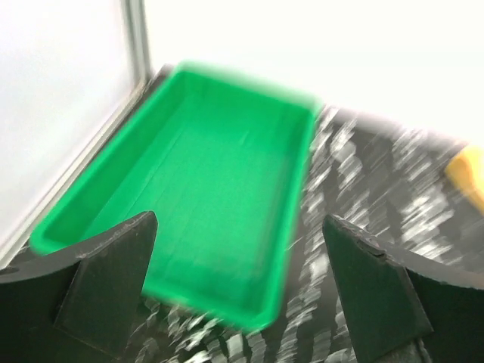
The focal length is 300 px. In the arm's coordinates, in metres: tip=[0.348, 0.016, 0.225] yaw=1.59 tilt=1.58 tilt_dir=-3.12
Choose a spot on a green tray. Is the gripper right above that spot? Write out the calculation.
Green tray: pixel (210, 155)
Where the gripper would land: (213, 316)
Offset right in the picture: about -0.019 m
Offset up in the picture: about 0.258 m
Picture right, in the arm's axes = (cos(yaw), sin(yaw)) = (cos(1.59), sin(1.59)) = (-0.019, 1.000)
Picture up, in the arm's axes = (-sin(yaw), cos(yaw)) = (-1.000, -0.019)
Move = offset right * picture right + offset up * picture up = -0.019 * (-0.019, 1.000) + 0.258 * (-1.000, -0.019) = (-0.258, -0.024) m
Goal = tip + move = (0.348, 0.016) + (-0.258, -0.024) = (0.090, -0.008) m
Distance to move = sqrt((-0.258)^2 + (-0.024)^2) = 0.259 m
Lined up (within 0.02 m)? 0.259 >= 0.02, so no
